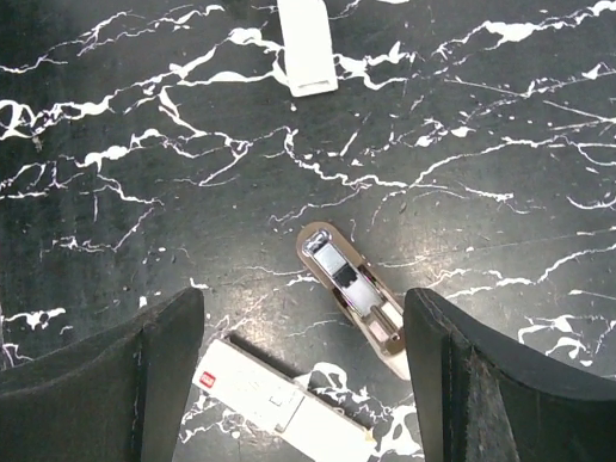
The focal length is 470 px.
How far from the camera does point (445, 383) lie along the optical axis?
99 millimetres

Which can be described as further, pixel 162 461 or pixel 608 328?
pixel 608 328

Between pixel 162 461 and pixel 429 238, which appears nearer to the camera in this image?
pixel 162 461

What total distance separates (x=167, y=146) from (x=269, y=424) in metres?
0.179

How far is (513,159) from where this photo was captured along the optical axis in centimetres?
26.8

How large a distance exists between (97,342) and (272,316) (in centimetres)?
18.7

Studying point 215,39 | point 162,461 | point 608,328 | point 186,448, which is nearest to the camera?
point 162,461

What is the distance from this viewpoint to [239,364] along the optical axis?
261 millimetres

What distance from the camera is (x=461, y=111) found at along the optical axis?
27.6 centimetres

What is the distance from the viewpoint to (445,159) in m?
0.274

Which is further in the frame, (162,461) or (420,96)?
(420,96)

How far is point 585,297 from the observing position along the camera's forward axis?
25.5 cm

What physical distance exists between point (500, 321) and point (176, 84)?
246 mm

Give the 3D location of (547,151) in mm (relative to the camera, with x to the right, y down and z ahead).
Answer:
(139, -46, 266)

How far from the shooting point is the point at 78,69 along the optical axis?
31.7cm

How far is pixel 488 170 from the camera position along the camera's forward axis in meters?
0.270

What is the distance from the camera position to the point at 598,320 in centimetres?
25.2

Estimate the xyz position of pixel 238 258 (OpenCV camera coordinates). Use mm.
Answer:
(-42, 17, 287)

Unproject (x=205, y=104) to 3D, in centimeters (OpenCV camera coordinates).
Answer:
(-6.4, -7.9, 30.0)

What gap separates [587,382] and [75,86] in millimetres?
336

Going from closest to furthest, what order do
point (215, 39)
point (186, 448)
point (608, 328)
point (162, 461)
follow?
point (162, 461)
point (608, 328)
point (186, 448)
point (215, 39)

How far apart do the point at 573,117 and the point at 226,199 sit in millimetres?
211

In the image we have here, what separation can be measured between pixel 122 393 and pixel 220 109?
0.237 metres
